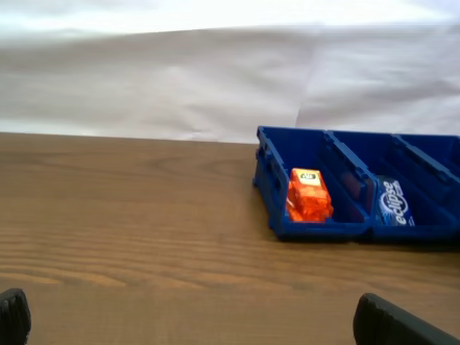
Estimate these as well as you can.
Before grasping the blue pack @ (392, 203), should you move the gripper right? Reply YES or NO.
YES.
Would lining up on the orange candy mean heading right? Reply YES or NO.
YES.
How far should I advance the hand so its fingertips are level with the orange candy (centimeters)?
Approx. 28.6 cm.
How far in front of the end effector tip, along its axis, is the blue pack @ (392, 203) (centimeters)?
Approx. 29.6 cm.
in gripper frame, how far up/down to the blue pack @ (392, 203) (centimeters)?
Down: 12.2 cm.
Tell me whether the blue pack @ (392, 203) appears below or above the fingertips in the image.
Above.
